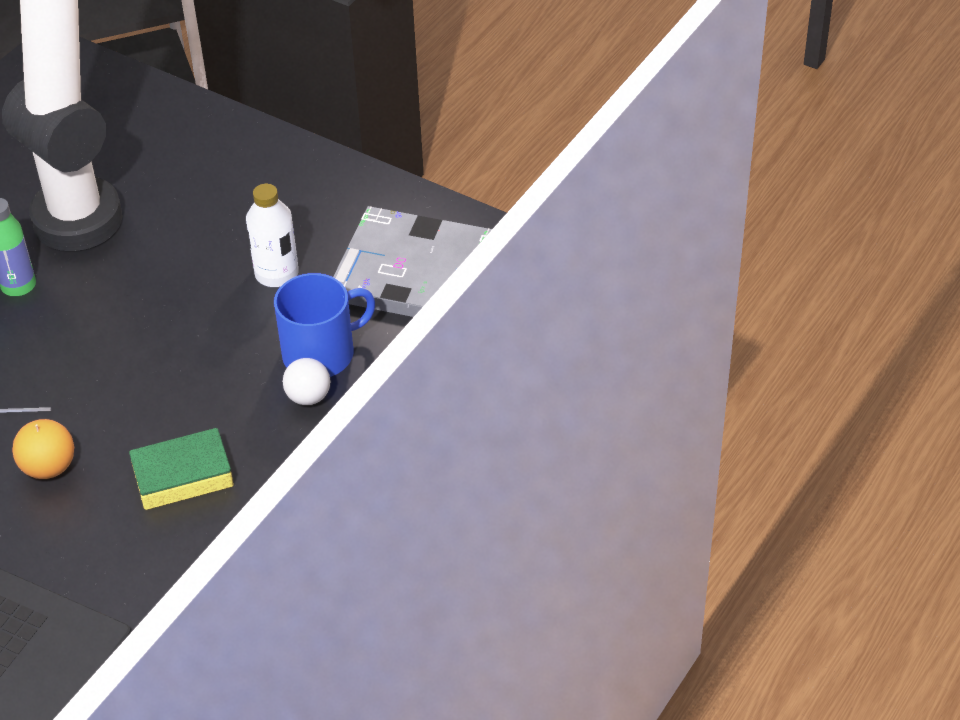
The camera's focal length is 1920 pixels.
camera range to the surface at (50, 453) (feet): 7
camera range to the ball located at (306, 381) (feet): 7
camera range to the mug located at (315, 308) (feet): 8
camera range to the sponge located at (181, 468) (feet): 7
